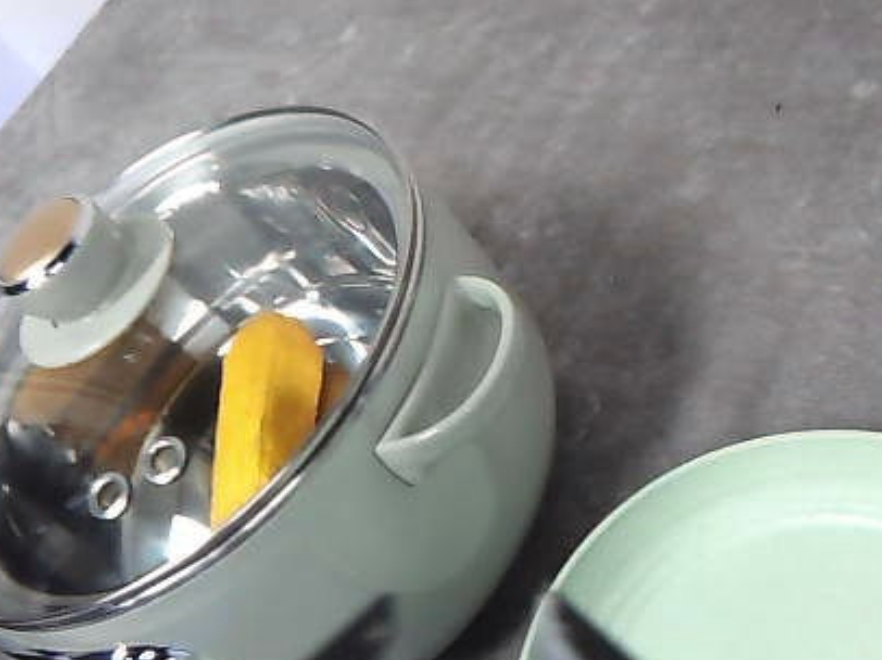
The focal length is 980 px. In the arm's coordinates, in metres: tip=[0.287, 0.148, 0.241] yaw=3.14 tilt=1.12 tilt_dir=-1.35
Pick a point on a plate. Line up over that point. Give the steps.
Plate: at (846, 652)
Where the gripper would land: below the image
Offset right in the image ≈ 0.043 m
Offset up in the image ≈ 0.089 m
Image right, in the arm's axes = (cos(yaw), sin(yaw)) = (cos(3.14), sin(3.14)) = (-1.000, 0.002)
Image up, in the arm's axes = (-sin(yaw), cos(yaw)) = (-0.002, -1.000)
Move = offset right × image right + offset up × image up = 0.043 × (-1.000, 0.002) + 0.089 × (-0.002, -1.000) = (-0.043, -0.089) m
New position = tip + move = (0.287, 0.148) + (-0.043, -0.089) = (0.244, 0.059) m
Length of the move = √((-0.043)² + (-0.089)²) = 0.099 m
Lined up before moving (within 0.02 m)? 0.099 ≥ 0.02, so no
